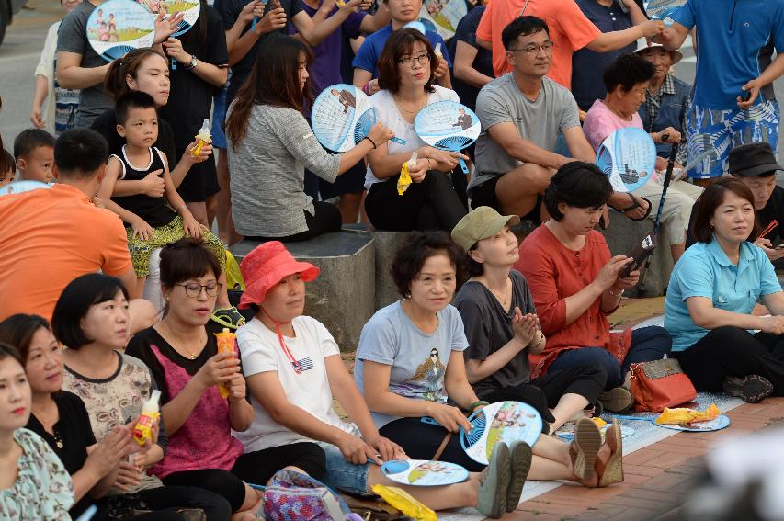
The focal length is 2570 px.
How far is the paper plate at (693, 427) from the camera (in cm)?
1149.2
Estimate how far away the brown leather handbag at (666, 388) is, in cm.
1202.3
